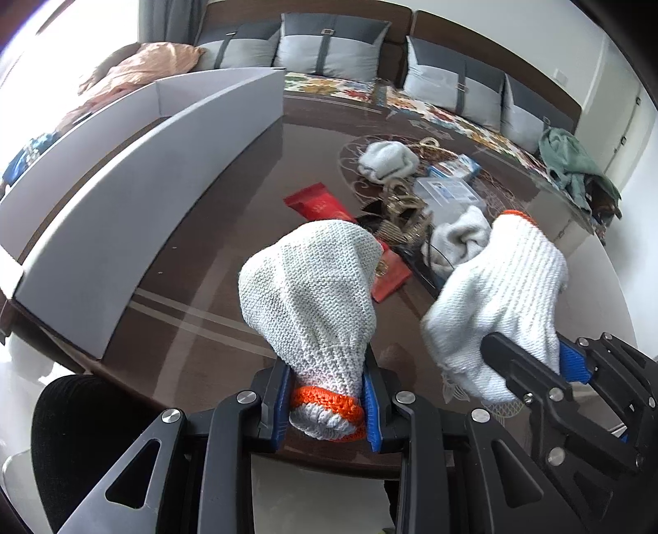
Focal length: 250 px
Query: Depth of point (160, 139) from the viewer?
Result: 152 mm
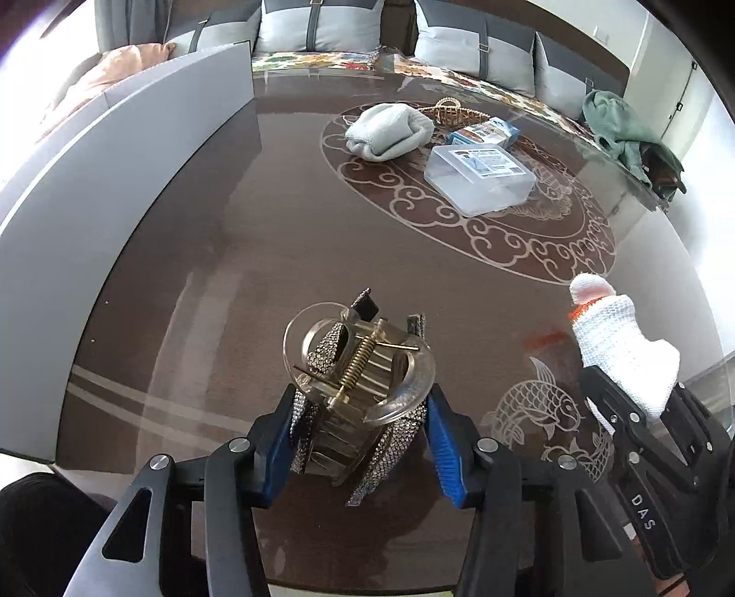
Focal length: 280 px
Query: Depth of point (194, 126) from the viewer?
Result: 205 mm
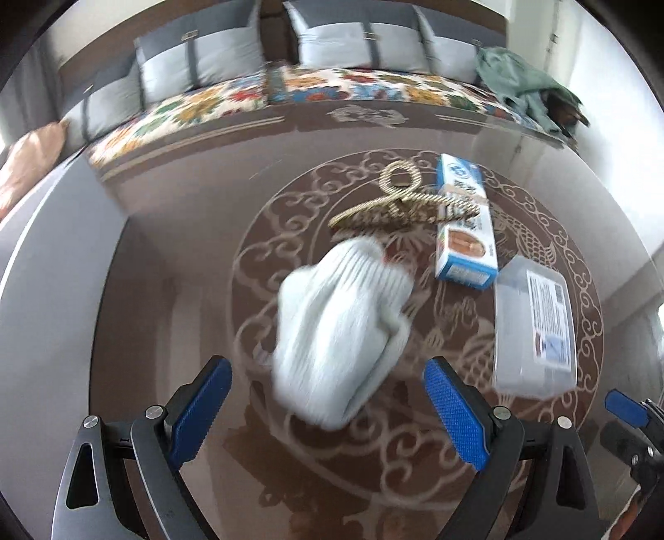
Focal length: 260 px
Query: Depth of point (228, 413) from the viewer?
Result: 127 mm
